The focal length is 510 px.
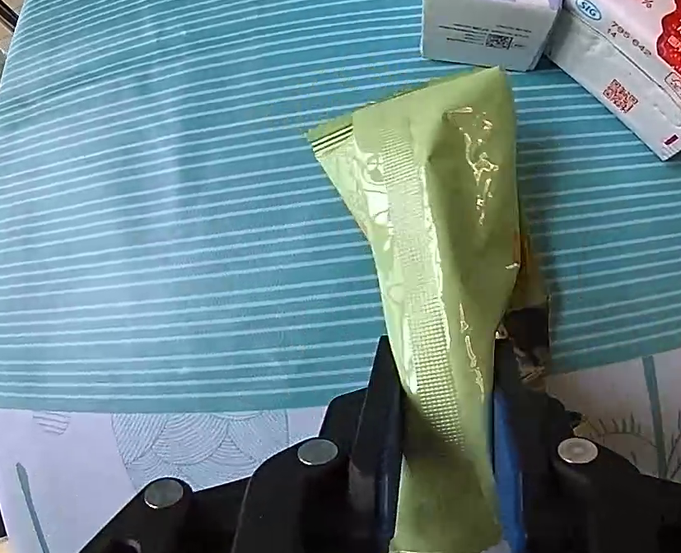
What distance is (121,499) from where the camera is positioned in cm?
13.8

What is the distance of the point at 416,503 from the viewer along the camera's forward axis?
4.05 inches

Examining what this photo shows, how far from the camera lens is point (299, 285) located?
13.7 centimetres

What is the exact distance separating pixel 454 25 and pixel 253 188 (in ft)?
0.233

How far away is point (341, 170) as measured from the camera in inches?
4.34

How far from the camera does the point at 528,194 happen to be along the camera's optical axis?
0.130 meters

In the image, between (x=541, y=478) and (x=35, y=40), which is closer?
(x=541, y=478)

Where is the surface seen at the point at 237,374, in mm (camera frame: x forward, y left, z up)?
(137, 29, -27)

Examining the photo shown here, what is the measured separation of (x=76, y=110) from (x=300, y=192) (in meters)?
0.093

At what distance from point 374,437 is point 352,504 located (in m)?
0.015

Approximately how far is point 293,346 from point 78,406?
0.076m

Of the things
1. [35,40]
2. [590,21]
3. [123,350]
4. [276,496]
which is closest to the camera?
[276,496]

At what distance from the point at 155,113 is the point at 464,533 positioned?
14.8 cm

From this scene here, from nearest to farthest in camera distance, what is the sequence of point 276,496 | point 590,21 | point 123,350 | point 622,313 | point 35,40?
point 276,496, point 590,21, point 622,313, point 123,350, point 35,40

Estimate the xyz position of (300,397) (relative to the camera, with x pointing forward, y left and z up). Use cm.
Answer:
(13.3, 1.1, -3.2)

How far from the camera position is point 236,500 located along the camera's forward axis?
0.079 metres

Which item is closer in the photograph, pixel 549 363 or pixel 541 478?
pixel 541 478

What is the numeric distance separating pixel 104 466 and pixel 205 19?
0.484ft

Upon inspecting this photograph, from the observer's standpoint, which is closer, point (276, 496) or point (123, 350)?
point (276, 496)

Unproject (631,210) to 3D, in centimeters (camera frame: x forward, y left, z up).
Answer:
(12.5, -8.1, 1.8)

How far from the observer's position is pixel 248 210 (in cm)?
14.1

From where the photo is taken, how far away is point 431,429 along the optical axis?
10.1cm

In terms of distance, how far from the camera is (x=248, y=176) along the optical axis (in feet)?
0.467
